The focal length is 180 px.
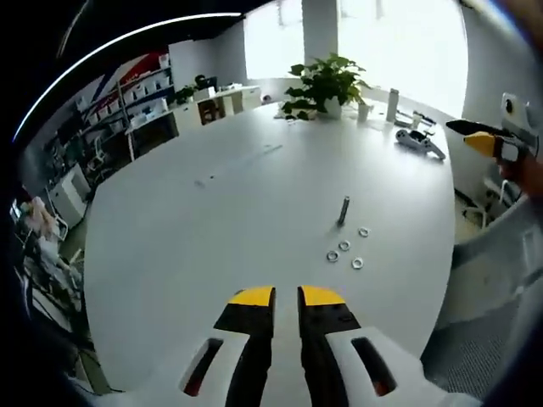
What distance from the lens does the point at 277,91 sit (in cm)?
300.1

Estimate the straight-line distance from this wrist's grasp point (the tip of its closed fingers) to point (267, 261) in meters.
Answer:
0.152

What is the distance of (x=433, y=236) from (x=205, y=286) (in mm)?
437

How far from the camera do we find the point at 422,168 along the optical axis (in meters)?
0.470

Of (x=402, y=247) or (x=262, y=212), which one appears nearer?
(x=402, y=247)

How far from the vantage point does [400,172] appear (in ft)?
1.465

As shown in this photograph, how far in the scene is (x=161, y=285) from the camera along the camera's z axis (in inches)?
9.10

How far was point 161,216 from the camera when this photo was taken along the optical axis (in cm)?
35.2

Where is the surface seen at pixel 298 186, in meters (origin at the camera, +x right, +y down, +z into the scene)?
(0.032, -0.045, 0.404)

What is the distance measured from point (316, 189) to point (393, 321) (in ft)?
1.005

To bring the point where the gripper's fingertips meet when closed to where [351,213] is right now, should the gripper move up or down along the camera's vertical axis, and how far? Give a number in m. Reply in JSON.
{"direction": "up", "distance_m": 0.038}

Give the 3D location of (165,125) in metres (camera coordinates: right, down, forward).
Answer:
(-2.901, -1.991, 3.332)

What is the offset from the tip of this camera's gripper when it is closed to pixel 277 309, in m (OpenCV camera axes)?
(-0.006, 0.087, 0.090)

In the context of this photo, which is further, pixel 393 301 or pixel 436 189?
pixel 436 189

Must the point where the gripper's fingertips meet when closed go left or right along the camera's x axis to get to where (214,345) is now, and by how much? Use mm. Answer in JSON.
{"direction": "left", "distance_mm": 25}

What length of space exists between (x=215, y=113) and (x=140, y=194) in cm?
372.3

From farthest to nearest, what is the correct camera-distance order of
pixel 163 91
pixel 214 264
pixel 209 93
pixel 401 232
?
pixel 163 91, pixel 209 93, pixel 401 232, pixel 214 264

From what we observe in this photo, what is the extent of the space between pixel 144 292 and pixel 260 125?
76.7 centimetres

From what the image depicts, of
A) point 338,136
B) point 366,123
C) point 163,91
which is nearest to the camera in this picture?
point 338,136

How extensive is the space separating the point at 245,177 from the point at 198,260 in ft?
0.793

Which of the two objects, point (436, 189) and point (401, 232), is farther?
point (436, 189)

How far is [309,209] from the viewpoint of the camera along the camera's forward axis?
353 mm

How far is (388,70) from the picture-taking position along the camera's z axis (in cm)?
143.6

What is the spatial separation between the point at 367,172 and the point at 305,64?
9.188ft

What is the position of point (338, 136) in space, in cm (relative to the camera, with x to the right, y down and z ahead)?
(20.9, -26.6, 62.7)

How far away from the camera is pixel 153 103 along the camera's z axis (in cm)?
316.2

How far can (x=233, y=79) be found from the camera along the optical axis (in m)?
3.637
